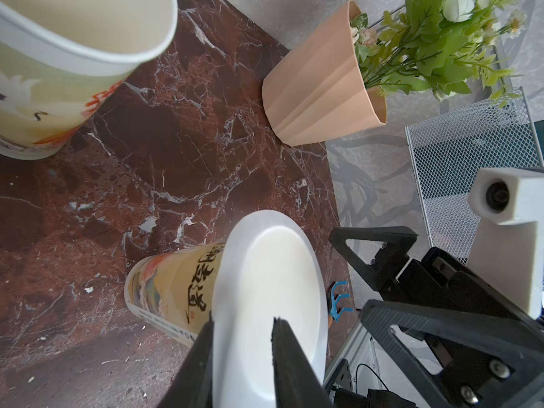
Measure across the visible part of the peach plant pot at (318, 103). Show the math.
Real size ≈ 18.1 cm
Edges: (261, 92), (358, 65)
Apparent size = √((358 - 261)² + (92 - 65)²) = 101 px
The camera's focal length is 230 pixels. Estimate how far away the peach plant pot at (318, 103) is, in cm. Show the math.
Distance = focal length · real size / apparent size = 230 · 18.1 / 101 = 41.2 cm
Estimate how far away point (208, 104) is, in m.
0.355
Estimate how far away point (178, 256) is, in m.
0.181
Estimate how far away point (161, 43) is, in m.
0.101
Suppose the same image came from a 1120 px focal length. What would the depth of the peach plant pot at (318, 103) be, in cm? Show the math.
Distance = focal length · real size / apparent size = 1120 · 18.1 / 101 = 200.7 cm
